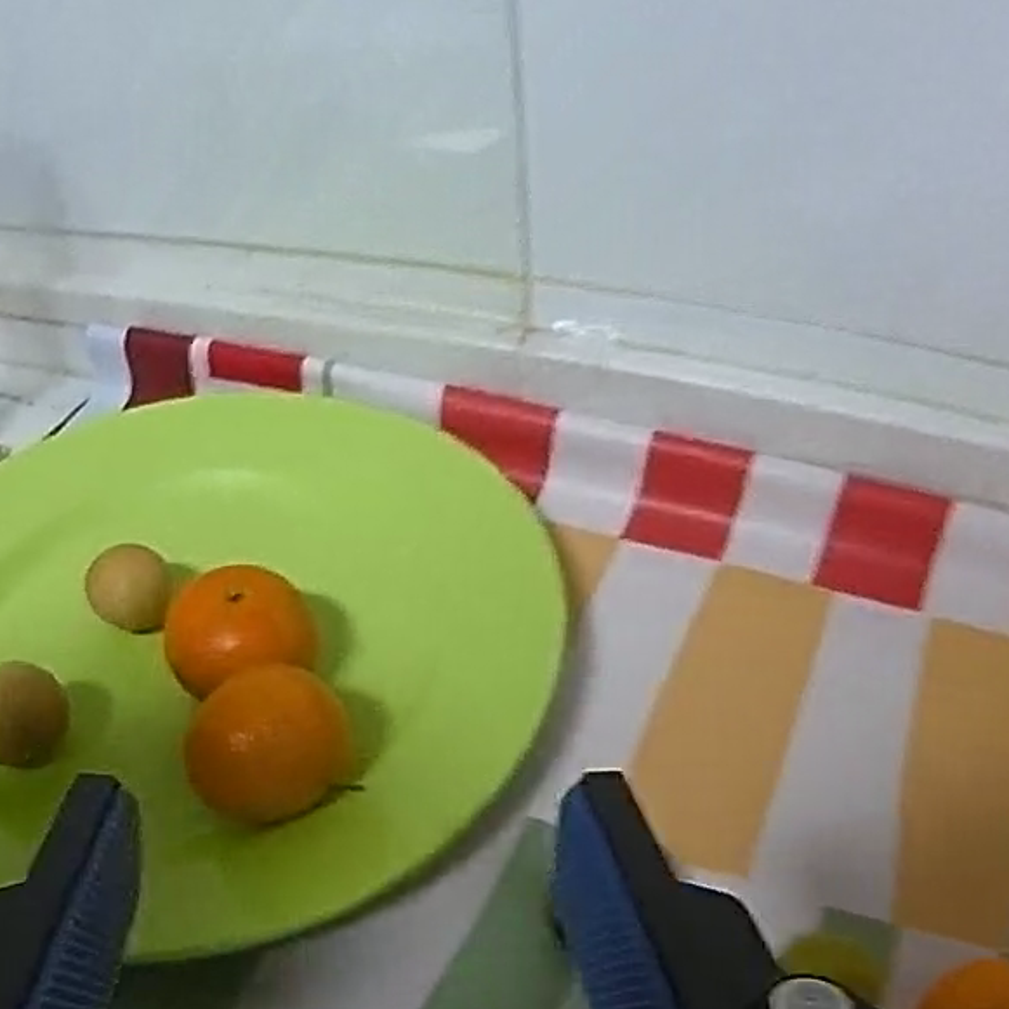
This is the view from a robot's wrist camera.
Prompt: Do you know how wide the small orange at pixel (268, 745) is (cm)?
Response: 4.0

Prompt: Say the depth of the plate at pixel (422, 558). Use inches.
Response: 12.5

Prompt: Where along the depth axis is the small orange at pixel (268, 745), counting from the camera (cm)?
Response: 24.0

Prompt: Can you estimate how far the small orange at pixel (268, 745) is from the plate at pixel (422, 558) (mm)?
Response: 95

